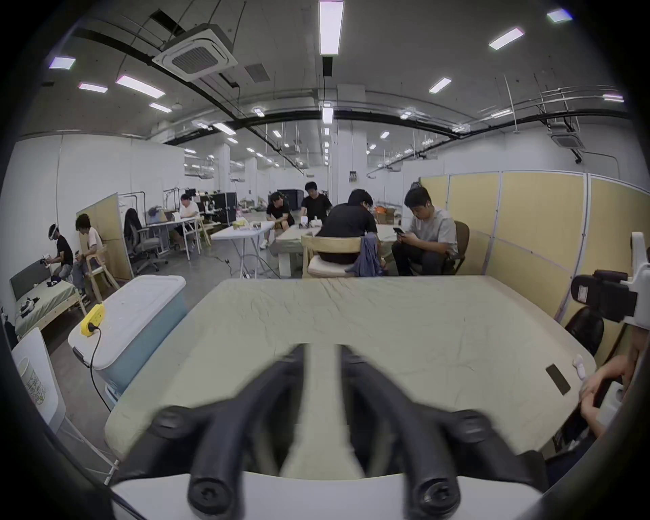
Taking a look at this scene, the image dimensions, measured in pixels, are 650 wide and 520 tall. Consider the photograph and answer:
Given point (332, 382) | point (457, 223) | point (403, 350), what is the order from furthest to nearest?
point (457, 223), point (403, 350), point (332, 382)

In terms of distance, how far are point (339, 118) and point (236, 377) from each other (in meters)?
6.669

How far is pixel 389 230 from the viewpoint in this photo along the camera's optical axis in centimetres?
257.1

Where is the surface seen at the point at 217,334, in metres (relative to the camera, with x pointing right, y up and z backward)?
(-0.433, -0.295, -0.659)

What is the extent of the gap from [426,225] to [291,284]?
1.207 meters

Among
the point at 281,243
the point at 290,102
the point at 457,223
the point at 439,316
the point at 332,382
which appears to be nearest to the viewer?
the point at 332,382

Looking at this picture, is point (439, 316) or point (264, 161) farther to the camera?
point (264, 161)

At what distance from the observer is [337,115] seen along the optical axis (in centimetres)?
491.8

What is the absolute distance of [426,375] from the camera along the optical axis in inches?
19.04

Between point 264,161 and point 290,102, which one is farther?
point 264,161

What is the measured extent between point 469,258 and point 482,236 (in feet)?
1.039

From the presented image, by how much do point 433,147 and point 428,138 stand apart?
517mm

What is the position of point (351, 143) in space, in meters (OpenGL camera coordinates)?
(0.893, 4.057, -5.795)

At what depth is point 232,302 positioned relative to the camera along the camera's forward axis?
2.942 feet

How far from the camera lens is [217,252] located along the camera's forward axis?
135.16 inches

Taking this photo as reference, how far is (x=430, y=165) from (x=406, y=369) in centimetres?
362.7

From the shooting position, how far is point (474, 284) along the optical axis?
104.3 cm

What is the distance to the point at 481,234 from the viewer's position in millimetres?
1592

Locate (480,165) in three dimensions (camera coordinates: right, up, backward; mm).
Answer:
(5812, 3579, -5099)

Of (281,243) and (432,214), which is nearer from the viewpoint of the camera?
(432,214)

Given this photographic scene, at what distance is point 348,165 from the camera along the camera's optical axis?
604.6 cm

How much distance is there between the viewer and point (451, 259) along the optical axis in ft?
4.726

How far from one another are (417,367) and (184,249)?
447.5cm
